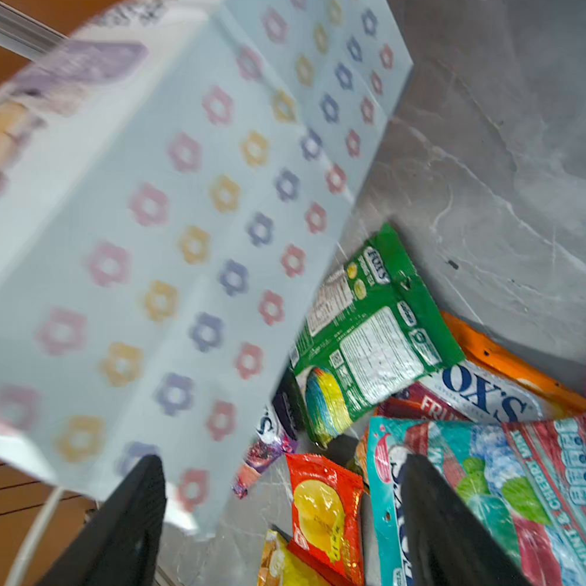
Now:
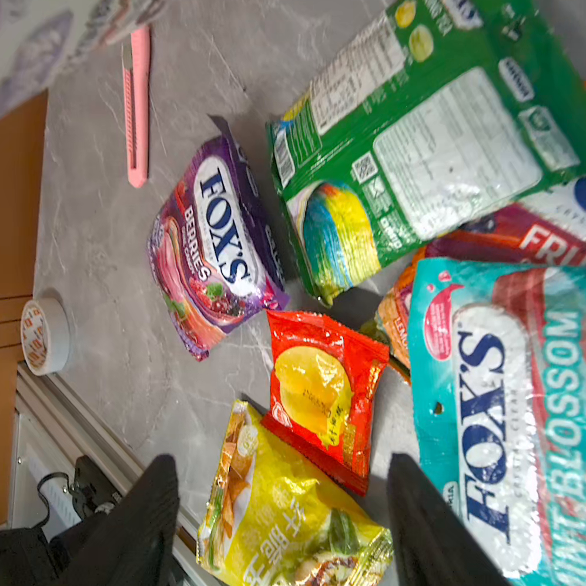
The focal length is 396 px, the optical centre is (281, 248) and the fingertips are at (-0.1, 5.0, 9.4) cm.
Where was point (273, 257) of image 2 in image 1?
[288, 414]
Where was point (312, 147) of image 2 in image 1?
[308, 343]
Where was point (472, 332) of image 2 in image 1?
[396, 463]
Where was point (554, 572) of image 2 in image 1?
out of view
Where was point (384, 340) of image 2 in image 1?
[359, 472]
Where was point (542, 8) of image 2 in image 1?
[419, 272]
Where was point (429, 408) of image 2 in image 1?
[382, 516]
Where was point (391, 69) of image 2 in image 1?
[346, 302]
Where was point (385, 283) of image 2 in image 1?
[359, 431]
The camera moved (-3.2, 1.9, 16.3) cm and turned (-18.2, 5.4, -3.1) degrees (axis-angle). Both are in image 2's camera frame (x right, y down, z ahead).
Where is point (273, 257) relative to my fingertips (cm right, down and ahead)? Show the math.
Same point in image 1: (288, 414)
Lens distortion: small
Corrected for the turn = (288, 414) rotated by (18.2, -5.4, 3.1) degrees = (246, 279)
Disparity in x = 246 − 273 = -27 px
Pixels from centre = 246 − 281 = -35 px
Depth = (focal length × move right − pixels from centre × move ahead) / disparity = (396 × (-3.2) − (-35) × 16.3) / (-27) = (-1267.2 − (-570.5)) / (-27) = -696.7 / (-27) = 25.8 cm
Right of the camera = (x − centre x) × depth / focal length = (273 − 281) × 25.8 / 396 = -0.5 cm
Down from the camera = (y − centre y) × depth / focal length = (257 − 248) × 25.8 / 396 = 0.6 cm
Offset = (right, down, depth) − fingertips = (-0.5, 0.6, 25.8) − (-0.1, 5.0, 9.4) = (-0.4, -4.4, 16.4) cm
Between the fingers? no
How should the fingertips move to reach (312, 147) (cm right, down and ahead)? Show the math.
Same point in image 1: (308, 343)
Lens distortion: small, but non-square pixels can throw off triangulation
Depth ≈ 23.9 cm
Right of the camera ≈ 1.9 cm
Down from the camera ≈ -5.7 cm
Offset = (right, down, depth) − fingertips = (1.9, -5.7, 23.9) − (-0.1, 5.0, 9.4) = (2.0, -10.7, 14.5) cm
Between the fingers? no
